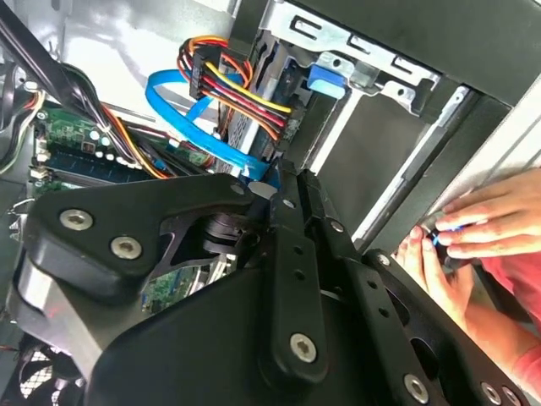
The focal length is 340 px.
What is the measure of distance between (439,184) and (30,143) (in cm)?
33.3

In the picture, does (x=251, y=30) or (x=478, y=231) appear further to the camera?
(x=478, y=231)

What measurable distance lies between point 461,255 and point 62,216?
1.401ft

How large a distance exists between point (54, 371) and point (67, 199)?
0.351 m

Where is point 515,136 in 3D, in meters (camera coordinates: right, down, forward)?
(0.280, -0.074, 0.377)

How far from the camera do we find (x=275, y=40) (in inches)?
7.11

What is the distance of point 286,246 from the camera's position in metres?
0.090

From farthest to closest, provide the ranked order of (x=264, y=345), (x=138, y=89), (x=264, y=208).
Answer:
(x=138, y=89)
(x=264, y=208)
(x=264, y=345)

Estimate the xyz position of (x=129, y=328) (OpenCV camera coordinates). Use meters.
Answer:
(-0.025, 0.023, 0.060)

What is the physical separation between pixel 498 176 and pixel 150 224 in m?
0.456

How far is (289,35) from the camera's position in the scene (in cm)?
12.8

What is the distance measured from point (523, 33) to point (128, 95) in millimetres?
281

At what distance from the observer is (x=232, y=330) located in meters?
0.068

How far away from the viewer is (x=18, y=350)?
332mm

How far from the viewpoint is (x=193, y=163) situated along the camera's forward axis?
27.5 cm

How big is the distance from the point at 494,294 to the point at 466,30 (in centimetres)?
86.7

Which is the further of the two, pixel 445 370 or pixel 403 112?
pixel 403 112

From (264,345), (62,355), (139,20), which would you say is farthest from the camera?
(62,355)

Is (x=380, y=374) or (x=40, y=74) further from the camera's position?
(x=40, y=74)

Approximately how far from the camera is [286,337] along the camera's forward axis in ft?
0.206

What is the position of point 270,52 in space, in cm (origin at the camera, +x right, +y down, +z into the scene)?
(0.1, -8.4, 18.8)

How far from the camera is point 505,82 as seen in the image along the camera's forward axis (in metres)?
0.145

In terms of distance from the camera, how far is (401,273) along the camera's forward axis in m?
0.113
